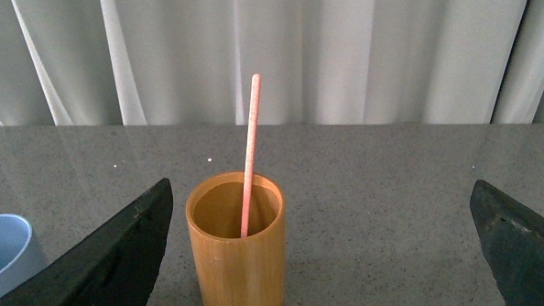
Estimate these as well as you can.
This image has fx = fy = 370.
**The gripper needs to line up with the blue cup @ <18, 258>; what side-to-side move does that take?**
21.8 centimetres left

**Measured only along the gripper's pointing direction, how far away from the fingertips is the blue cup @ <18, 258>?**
11.0 centimetres

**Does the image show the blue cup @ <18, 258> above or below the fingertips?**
below

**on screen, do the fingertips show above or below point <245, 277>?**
above

